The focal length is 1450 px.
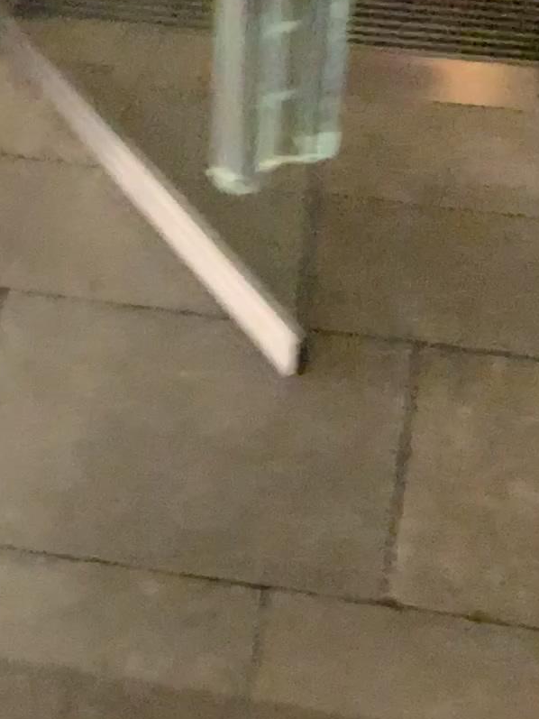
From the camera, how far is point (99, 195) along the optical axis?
2857 millimetres

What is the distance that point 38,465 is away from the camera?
2425 mm

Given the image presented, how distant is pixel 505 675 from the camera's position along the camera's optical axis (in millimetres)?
2199

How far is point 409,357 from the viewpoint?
103 inches

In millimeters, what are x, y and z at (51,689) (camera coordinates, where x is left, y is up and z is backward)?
(330, -501, -2152)

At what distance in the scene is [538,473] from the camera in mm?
2467

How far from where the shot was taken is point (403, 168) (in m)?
2.94

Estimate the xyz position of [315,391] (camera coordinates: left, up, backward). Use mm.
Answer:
(-80, -58, -2558)

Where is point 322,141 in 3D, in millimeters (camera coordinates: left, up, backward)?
(-92, 384, -2613)

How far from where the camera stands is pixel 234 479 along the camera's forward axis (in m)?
2.42

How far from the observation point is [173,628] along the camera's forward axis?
2.23 metres

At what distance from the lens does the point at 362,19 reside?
3.24 metres
